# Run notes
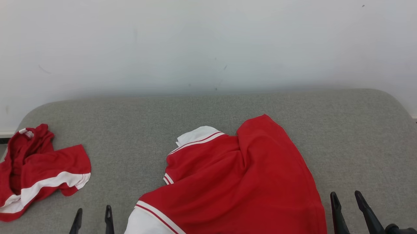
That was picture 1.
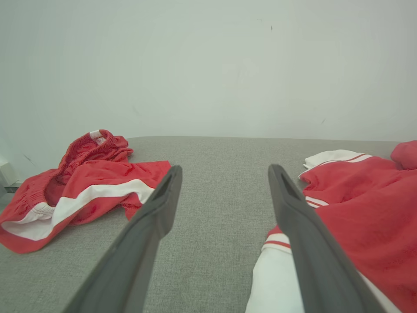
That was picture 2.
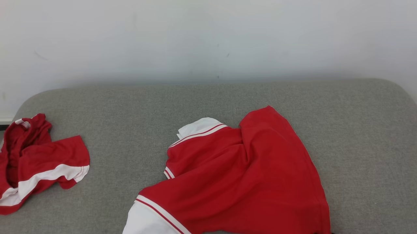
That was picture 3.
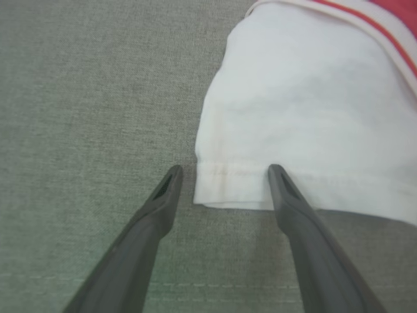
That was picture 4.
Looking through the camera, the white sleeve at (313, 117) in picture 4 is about 4 inches away.
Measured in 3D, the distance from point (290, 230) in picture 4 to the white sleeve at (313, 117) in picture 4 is 2 inches.
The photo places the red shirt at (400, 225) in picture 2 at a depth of 8 inches.
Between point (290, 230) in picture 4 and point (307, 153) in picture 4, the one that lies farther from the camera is point (307, 153) in picture 4.
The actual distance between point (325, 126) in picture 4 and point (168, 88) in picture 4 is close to 3 inches.
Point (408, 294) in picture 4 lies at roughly 4 inches from the camera.
